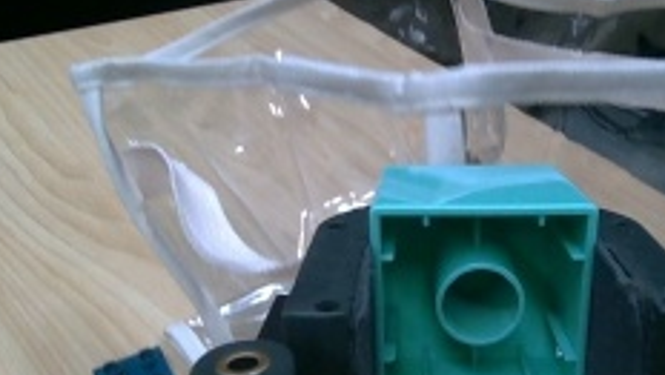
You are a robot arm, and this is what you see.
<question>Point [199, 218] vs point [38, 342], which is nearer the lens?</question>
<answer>point [199, 218]</answer>
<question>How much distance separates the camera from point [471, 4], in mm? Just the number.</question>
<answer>292</answer>
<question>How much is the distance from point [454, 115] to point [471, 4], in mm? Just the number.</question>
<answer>158</answer>
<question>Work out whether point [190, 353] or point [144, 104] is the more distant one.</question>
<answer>point [190, 353]</answer>
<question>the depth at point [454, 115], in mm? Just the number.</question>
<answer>154</answer>
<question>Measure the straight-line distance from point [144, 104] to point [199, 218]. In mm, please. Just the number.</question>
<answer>54</answer>
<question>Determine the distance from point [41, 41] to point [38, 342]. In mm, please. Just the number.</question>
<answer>348</answer>
